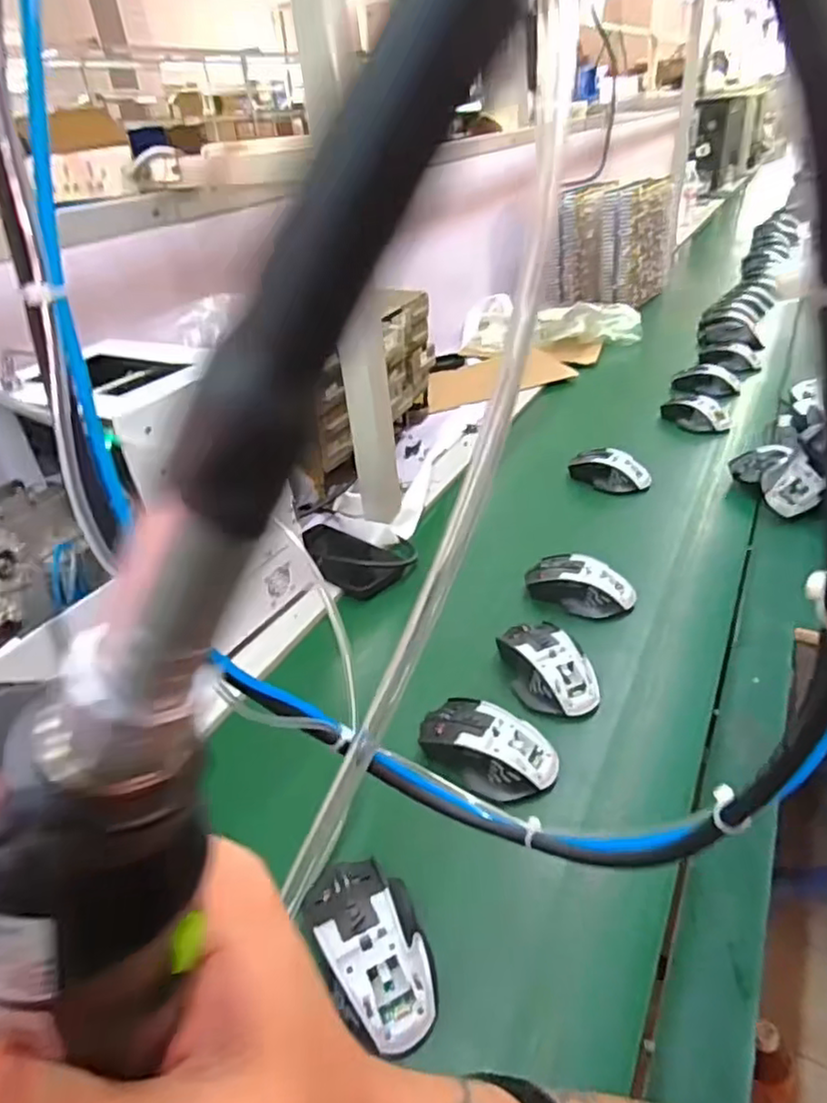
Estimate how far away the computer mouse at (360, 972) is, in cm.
41.8
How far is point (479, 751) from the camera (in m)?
0.525
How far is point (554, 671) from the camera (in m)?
0.601
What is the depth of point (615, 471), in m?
0.920
